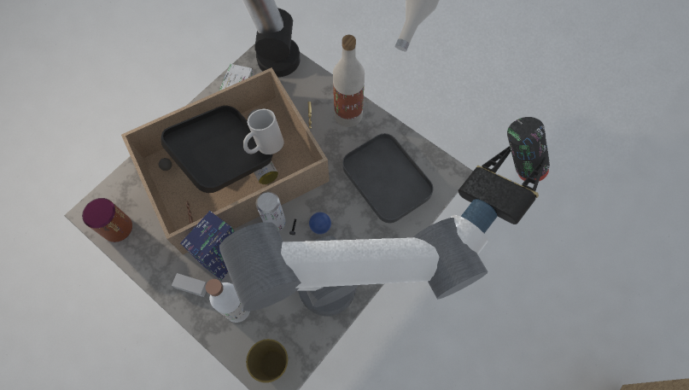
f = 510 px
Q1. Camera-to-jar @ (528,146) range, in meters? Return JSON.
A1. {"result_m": 0.90}

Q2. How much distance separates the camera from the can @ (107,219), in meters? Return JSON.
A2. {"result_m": 1.14}

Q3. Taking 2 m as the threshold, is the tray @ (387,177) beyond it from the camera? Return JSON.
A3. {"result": false}

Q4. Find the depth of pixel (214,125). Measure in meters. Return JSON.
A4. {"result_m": 1.26}

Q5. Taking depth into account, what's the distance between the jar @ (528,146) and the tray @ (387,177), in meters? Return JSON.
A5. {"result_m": 0.46}

